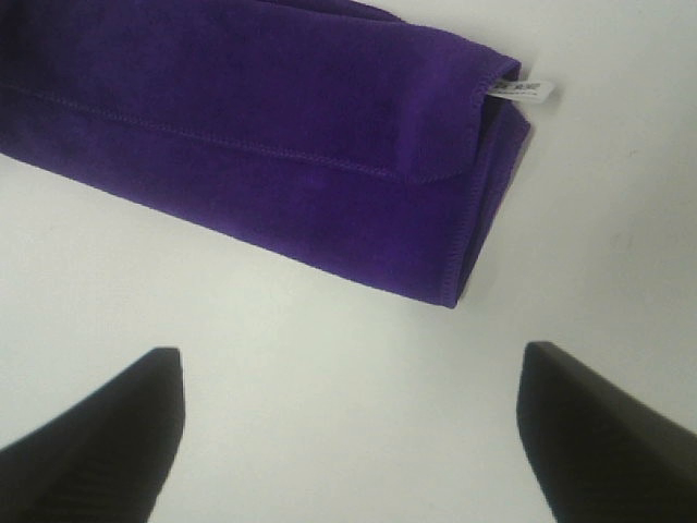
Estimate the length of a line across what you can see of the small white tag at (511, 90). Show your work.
Real span ≈ 2.9 cm
Edge pixels: (490, 89), (549, 92)
Span in pixels = √((549 − 490)² + (92 − 89)²) = 59 px
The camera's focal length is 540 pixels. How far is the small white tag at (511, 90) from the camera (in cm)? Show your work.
Depth = focal length × real span / span in pixels = 540 × 2.9 / 59 = 26.5 cm
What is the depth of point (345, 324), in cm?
28.7
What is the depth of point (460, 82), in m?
0.247
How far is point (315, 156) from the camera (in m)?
0.266
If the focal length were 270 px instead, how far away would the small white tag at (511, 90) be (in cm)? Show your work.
Depth = focal length × real span / span in pixels = 270 × 2.9 / 59 = 13.3 cm
